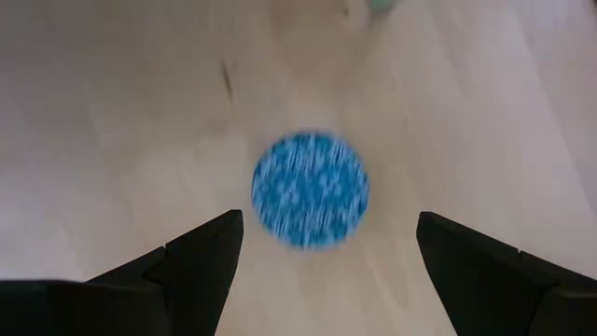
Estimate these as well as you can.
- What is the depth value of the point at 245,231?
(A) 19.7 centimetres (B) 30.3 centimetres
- (A)
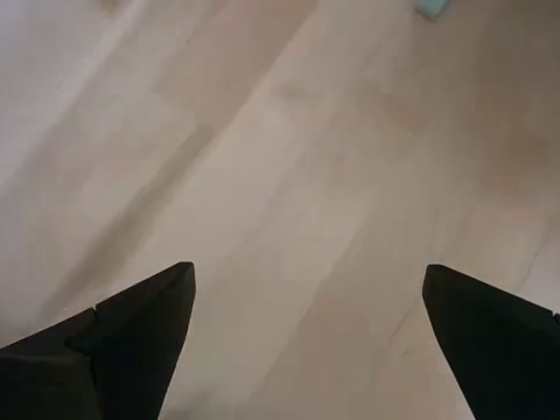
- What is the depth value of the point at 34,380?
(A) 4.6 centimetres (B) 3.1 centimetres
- (A)
